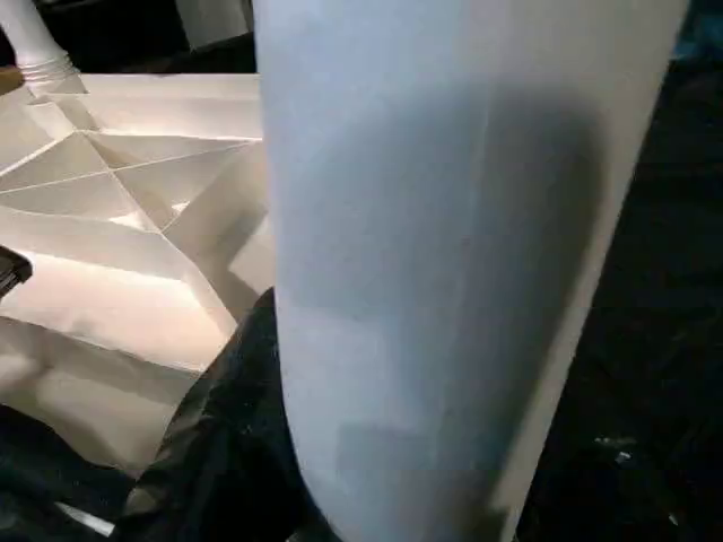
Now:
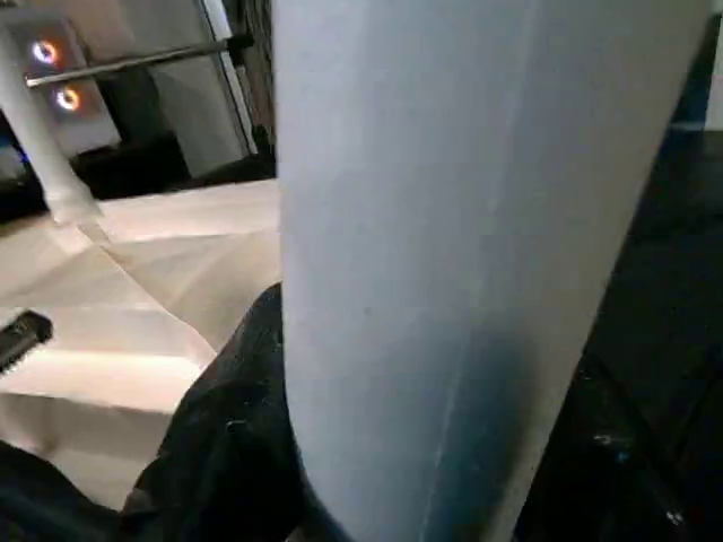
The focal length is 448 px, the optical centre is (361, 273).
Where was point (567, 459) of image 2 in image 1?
on the gripper
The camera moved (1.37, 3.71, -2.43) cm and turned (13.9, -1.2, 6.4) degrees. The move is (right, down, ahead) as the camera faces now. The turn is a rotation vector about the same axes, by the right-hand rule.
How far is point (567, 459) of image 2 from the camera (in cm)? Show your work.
Match in image 1: it moves with the camera, so can't triangulate
Depth ≈ 6.6 cm
